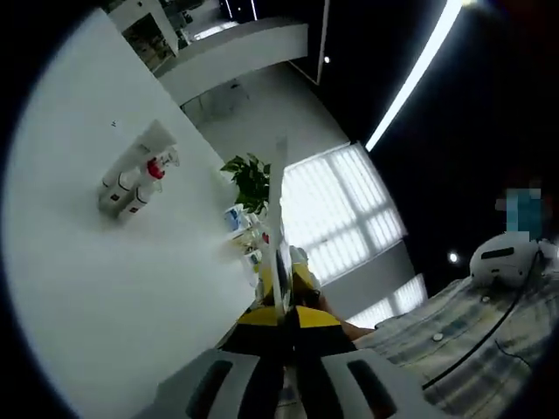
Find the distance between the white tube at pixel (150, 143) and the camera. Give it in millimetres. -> 205 mm or so.
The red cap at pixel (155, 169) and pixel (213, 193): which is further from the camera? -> Pixel (213, 193) is further.
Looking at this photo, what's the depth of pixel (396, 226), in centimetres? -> Roughly 252.4 cm from the viewpoint.
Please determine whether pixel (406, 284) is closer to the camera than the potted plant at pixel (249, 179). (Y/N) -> N
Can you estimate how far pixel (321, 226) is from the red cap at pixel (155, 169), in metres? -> That's roughly 2.360 m.
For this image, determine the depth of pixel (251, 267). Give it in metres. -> The camera is 1.009 m from pixel (251, 267).
